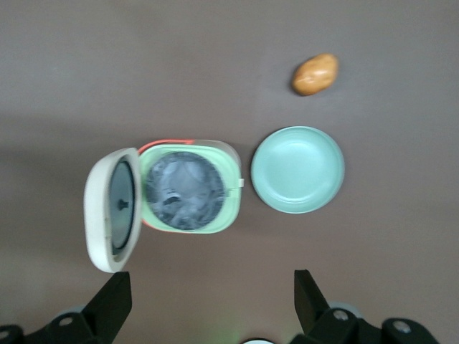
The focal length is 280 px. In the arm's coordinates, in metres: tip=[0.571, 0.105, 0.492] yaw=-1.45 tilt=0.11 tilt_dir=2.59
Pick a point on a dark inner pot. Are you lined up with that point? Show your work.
Dark inner pot: pixel (188, 190)
Going straight down, the gripper lands at: (244, 149)
Offset right in the picture ≈ -0.088 m
Offset up in the picture ≈ -0.045 m
Picture right, in the arm's axes = (cos(yaw), sin(yaw)) = (cos(-1.45), sin(-1.45)) = (0.121, -0.993)
Picture up, in the arm's axes = (-sin(yaw), cos(yaw)) = (0.993, 0.121)
Move = offset right × picture right + offset up × picture up = -0.088 × (0.121, -0.993) + (-0.045) × (0.993, 0.121) = (-0.055, 0.082) m
New position = tip + move = (0.571, 0.105) + (-0.055, 0.082) = (0.516, 0.187) m
Distance to move = √((-0.055)² + 0.082²) = 0.099 m
Lined up (within 0.02 m)? 0.099 ≥ 0.02, so no
